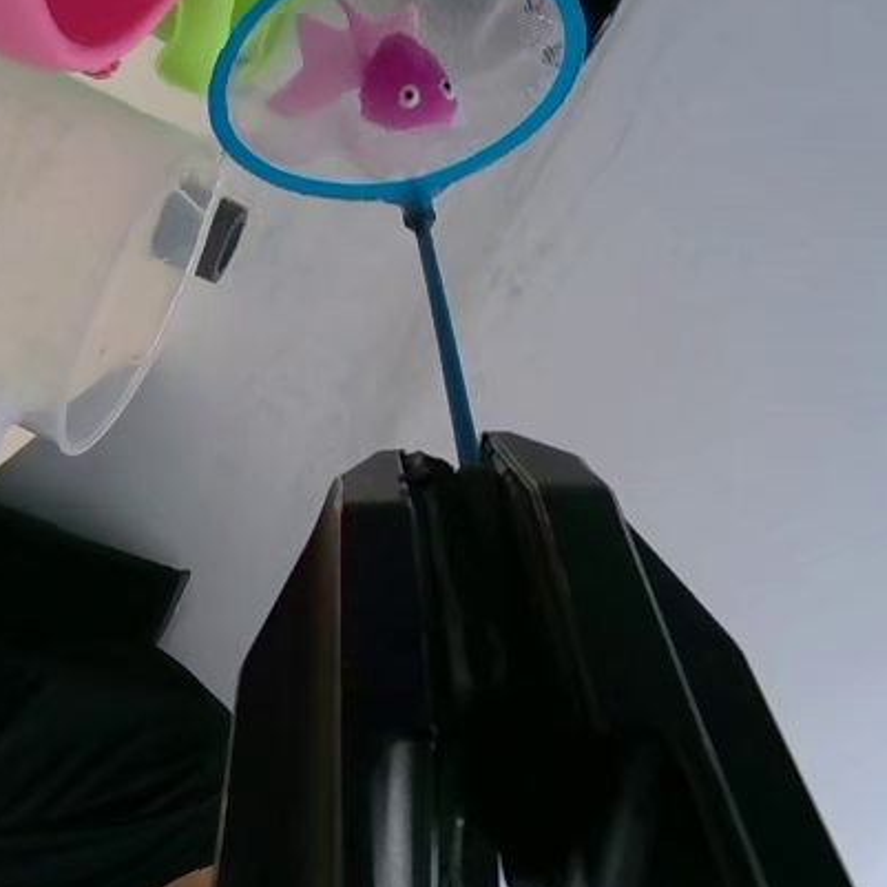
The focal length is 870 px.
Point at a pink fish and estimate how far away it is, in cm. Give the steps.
Pixel: (385, 71)
Edges: (298, 52), (444, 76)
Size in the image = √((444 - 298)² + (76 - 52)²) = 148 px
True size ≈ 3.1 cm
Depth = focal length × true size / size in the image = 870 × 3.1 / 148 = 18.2 cm
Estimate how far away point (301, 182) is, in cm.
19.4
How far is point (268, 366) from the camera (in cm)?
87.1
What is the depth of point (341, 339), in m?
0.847
